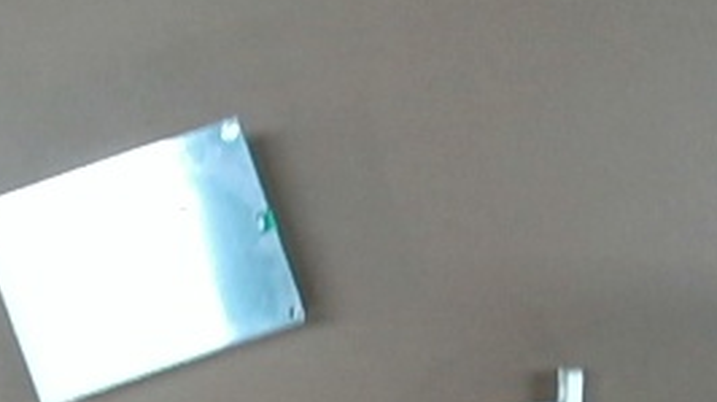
How much is the width of the silver plate @ [136, 260] (meters)? ~0.132 meters.
